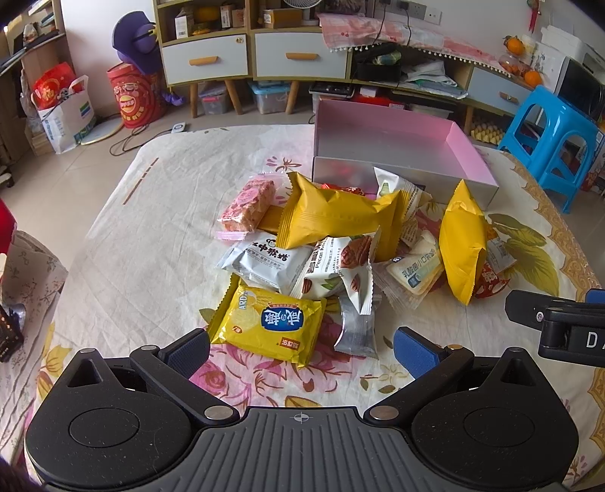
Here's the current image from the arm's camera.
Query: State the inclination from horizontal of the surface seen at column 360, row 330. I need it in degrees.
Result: 9
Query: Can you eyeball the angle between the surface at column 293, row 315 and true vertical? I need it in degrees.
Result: 87
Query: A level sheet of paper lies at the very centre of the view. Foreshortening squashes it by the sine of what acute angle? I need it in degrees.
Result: 51
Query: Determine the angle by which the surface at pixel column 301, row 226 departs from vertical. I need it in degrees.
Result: 28
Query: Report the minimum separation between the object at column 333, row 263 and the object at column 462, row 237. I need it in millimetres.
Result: 61
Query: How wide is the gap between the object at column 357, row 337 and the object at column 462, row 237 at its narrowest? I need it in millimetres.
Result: 63
